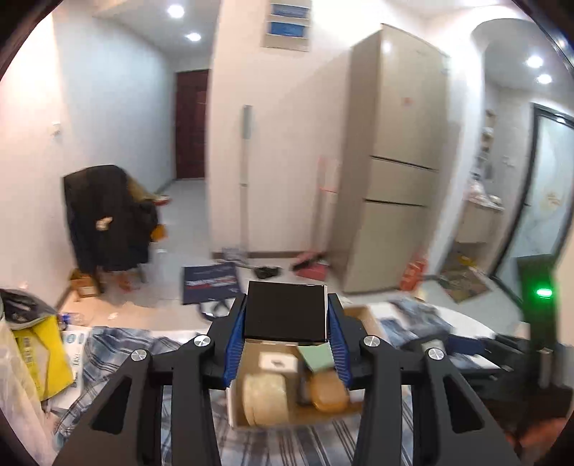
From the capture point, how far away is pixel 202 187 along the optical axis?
3415 mm

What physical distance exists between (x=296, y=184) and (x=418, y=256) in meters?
1.130

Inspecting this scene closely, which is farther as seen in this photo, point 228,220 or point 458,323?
point 228,220

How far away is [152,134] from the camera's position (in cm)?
259.0

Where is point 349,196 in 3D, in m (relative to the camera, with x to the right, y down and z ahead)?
(0.404, -0.292, 1.366)

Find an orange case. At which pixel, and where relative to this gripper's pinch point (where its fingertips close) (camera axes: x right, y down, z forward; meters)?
[328, 393], offset (0.054, 0.158, 0.100)

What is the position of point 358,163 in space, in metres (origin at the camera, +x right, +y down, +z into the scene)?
(0.427, -0.467, 1.212)

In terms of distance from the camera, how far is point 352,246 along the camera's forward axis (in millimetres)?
1334

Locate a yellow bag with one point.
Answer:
(40, 355)

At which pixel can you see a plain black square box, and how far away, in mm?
(287, 310), 105 mm

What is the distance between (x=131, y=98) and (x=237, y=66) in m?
1.811

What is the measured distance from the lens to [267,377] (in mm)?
218

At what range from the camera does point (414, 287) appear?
5.034 feet

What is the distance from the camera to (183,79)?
112.46 inches

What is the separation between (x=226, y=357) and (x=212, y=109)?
1.542 meters

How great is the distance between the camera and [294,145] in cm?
140.9

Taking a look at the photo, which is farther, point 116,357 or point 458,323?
point 458,323

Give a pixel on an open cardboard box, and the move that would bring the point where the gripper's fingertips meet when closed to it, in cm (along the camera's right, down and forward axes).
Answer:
[235, 402], offset (-6.6, 17.2, 9.4)

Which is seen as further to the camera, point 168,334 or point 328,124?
point 328,124

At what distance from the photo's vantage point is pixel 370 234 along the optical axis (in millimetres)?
1278

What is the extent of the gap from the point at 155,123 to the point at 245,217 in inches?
101.79
